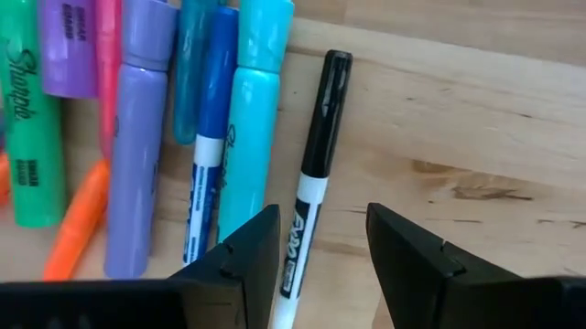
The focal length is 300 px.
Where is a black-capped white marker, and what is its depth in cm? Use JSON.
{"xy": [311, 174], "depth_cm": 11.7}
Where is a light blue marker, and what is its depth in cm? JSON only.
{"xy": [252, 119], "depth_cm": 10.6}
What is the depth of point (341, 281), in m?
0.140
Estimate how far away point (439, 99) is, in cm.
11.1
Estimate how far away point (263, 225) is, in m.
0.086
